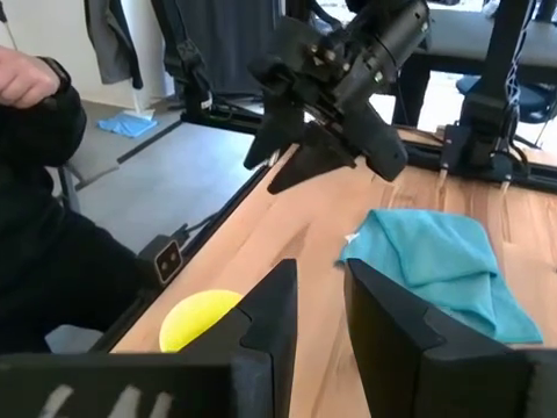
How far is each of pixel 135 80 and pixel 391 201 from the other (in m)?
2.776

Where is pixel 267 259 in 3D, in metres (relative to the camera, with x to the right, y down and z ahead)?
(-0.015, 0.071, 0.530)

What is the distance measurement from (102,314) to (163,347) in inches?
24.20

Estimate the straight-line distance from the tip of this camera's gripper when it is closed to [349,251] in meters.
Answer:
0.435

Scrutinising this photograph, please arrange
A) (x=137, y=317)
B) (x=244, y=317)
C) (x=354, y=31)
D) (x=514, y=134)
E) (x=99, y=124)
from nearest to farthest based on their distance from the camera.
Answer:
1. (x=244, y=317)
2. (x=354, y=31)
3. (x=137, y=317)
4. (x=514, y=134)
5. (x=99, y=124)

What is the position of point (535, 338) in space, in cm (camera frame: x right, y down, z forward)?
(29.3, 14.7, 41.6)

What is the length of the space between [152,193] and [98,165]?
4.232ft

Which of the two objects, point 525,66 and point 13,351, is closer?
point 13,351

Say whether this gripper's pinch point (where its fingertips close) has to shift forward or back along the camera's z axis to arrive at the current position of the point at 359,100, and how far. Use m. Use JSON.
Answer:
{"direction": "forward", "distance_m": 0.208}

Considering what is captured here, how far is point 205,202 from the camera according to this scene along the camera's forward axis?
6.876 feet

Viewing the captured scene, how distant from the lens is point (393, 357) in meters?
0.069

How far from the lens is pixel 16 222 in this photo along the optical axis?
70.6 cm

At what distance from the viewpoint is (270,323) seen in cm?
6.7

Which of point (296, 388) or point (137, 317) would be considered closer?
point (296, 388)

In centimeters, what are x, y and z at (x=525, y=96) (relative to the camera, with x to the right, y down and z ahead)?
(149.2, -67.7, 221.8)

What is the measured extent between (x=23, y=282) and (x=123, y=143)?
214.0cm

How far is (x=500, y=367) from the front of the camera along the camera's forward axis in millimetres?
40

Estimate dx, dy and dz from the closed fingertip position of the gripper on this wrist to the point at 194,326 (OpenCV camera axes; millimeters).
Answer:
(-92, 91, 245)

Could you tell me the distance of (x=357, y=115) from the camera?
0.314m

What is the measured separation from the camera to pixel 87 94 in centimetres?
318.3

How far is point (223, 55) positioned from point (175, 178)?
1.398 m

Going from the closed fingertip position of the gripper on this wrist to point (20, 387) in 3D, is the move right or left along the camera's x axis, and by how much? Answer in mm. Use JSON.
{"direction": "left", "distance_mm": 38}

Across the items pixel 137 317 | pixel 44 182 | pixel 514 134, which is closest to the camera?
pixel 137 317

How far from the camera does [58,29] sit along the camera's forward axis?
9.340 feet

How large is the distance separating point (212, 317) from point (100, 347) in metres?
0.150

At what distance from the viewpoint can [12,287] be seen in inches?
27.79

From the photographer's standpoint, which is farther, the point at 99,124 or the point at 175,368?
the point at 99,124
